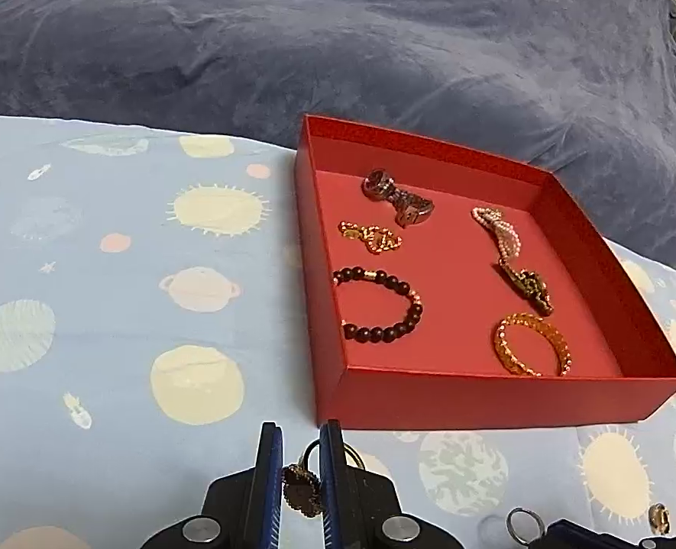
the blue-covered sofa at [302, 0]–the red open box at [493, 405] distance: 97 centimetres
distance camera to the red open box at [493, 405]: 22 centimetres
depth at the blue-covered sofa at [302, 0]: 91 centimetres
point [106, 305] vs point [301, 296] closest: Point [106, 305]
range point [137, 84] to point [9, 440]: 72 centimetres
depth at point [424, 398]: 20 centimetres
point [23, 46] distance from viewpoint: 65 centimetres
